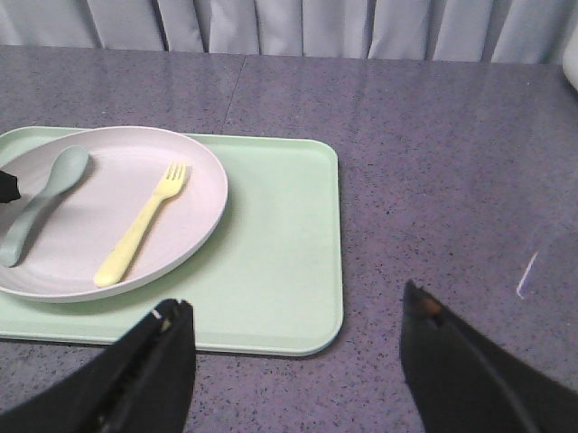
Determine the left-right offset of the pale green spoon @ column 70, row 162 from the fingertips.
22.7 cm to the left.
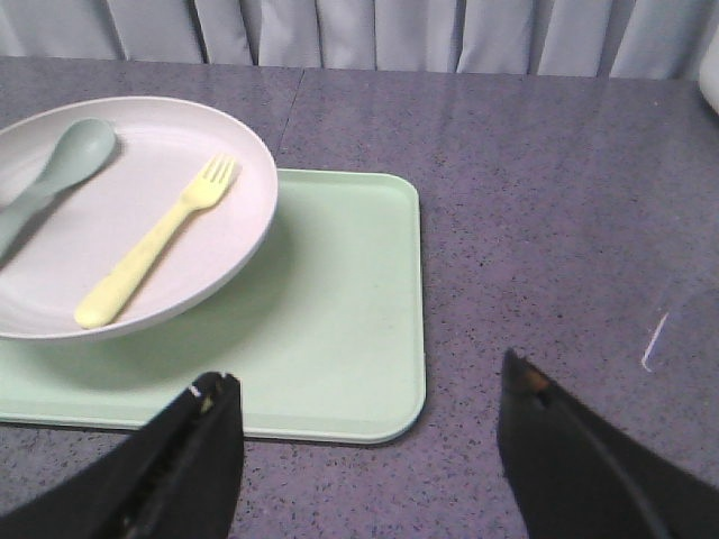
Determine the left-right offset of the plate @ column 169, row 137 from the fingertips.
16.0 cm to the left.
